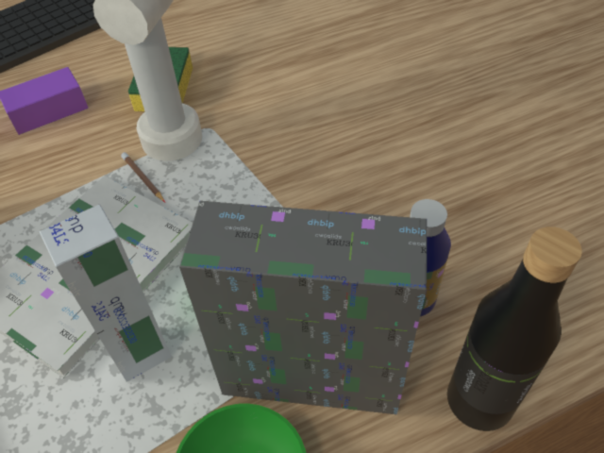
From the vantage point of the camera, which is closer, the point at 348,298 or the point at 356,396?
the point at 348,298

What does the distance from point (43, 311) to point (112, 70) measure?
39.9 centimetres

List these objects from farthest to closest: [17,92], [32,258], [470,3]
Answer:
[470,3] > [17,92] > [32,258]

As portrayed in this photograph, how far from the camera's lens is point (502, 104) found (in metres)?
0.79

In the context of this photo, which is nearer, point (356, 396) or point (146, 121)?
point (356, 396)

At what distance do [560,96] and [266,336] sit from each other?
555 millimetres

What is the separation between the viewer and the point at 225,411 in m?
0.53

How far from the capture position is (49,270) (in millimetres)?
634

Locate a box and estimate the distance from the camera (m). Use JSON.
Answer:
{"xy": [107, 290], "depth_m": 0.469}

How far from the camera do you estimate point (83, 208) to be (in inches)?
26.94

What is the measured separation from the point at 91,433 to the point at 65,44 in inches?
23.50

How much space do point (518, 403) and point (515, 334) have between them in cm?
11.1

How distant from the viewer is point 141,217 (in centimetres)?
67.3

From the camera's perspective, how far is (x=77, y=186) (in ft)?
2.39

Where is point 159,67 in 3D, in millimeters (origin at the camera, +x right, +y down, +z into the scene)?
(-153, -170, 659)

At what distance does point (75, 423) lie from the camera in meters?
0.55

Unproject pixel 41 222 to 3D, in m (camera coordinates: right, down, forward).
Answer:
(-0.294, -0.005, 0.696)

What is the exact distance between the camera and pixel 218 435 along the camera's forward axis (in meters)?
0.53

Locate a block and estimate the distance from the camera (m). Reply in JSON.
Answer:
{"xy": [42, 100], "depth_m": 0.771}
